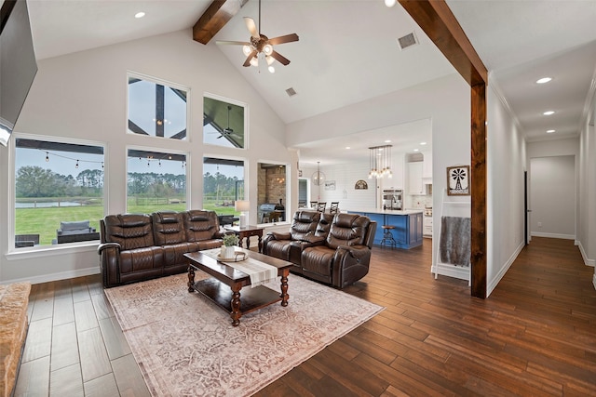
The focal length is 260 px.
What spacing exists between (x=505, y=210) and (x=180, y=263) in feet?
18.2

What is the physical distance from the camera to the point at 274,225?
23.7 ft

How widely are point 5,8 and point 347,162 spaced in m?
10.1

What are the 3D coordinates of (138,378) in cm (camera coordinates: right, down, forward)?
(-119, 135, 196)

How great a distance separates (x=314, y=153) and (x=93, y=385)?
25.1 ft

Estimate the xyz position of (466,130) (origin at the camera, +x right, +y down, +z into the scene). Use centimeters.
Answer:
(264, -107, 412)

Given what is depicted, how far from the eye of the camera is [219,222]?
5.84 m

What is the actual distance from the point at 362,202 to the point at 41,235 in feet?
30.5

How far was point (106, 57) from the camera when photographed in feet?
15.2

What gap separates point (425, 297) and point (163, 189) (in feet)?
17.0

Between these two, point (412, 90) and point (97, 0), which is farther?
point (412, 90)

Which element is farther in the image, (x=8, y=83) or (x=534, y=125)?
(x=534, y=125)

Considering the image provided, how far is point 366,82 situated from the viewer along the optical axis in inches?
200

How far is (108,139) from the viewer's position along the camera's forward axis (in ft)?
15.3

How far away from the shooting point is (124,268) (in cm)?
380

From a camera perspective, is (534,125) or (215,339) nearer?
(215,339)

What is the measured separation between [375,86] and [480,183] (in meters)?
2.74

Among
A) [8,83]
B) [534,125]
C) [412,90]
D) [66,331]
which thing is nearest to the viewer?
[8,83]

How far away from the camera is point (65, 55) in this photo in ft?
13.9

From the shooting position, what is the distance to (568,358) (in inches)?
87.6

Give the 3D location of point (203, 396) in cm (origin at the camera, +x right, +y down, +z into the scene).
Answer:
(-64, 135, 179)

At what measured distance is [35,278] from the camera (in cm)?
398

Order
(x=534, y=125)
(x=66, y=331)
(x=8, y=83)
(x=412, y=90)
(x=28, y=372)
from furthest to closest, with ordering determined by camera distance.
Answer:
(x=534, y=125) → (x=412, y=90) → (x=66, y=331) → (x=28, y=372) → (x=8, y=83)
